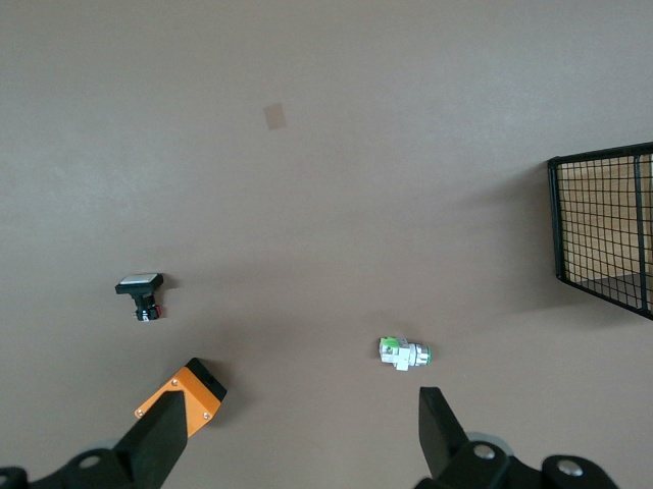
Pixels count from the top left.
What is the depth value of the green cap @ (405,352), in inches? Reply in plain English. The distance from the camera to the green cap @ (405,352) is 19.7 in.
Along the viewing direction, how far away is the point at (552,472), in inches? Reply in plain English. The point at (552,472) appears at a camera distance of 3.7 in.
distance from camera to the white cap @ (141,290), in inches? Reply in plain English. The camera sees the white cap @ (141,290) at a depth of 20.0 in.
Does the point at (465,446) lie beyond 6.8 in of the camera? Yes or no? no
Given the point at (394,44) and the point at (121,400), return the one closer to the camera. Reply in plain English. Between the point at (394,44) and the point at (121,400), the lens is nearest to the point at (394,44).
